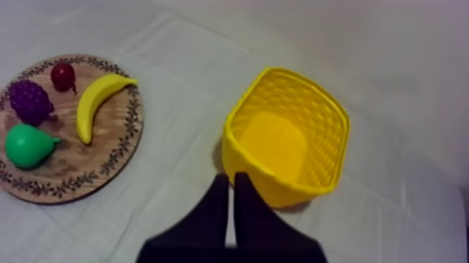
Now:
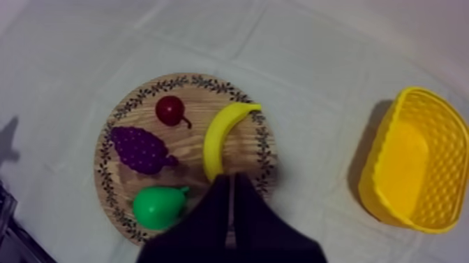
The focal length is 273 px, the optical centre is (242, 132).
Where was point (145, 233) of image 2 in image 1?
[11, 174]
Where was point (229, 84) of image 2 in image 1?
[116, 66]
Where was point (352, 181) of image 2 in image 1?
[217, 158]
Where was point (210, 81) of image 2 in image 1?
[101, 62]
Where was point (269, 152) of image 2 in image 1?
[136, 119]
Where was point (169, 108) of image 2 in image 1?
[62, 71]
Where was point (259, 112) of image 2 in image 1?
[136, 87]
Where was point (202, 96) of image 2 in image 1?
[92, 73]
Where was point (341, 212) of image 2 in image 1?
[204, 185]
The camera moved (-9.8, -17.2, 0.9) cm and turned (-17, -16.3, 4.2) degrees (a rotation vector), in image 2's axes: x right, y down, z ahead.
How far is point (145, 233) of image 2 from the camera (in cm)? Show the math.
Same point in image 1: (11, 174)
Lens distortion: too large to triangulate
Depth: about 37.8 cm
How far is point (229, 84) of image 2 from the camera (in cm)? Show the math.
Same point in image 1: (116, 66)
Lens distortion: too large to triangulate
Depth: about 45.4 cm
